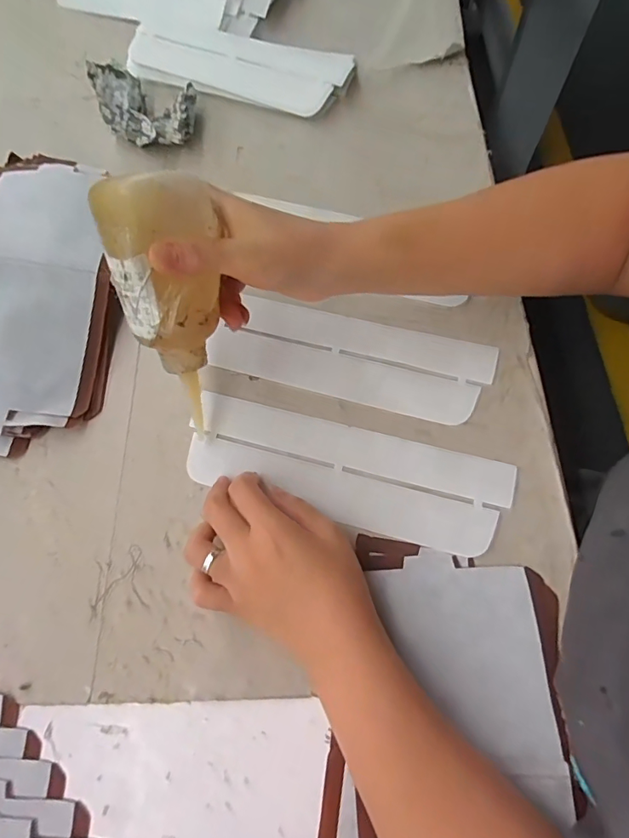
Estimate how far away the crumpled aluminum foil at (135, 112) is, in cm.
45.4
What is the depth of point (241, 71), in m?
0.47
